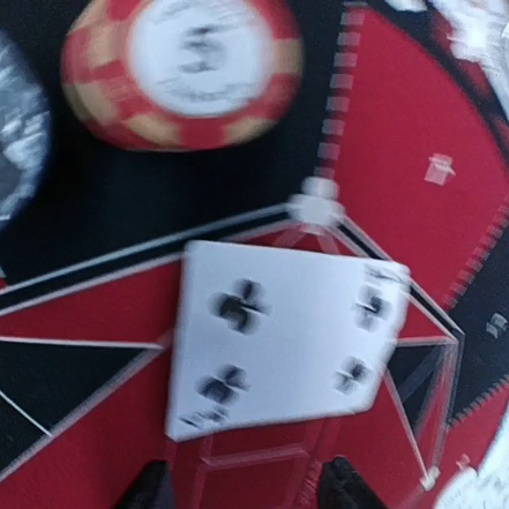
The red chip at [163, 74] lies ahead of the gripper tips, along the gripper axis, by 9 millimeters.
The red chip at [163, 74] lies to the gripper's left.
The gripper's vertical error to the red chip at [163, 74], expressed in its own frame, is 92 millimeters up.
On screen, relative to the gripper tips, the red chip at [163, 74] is higher.
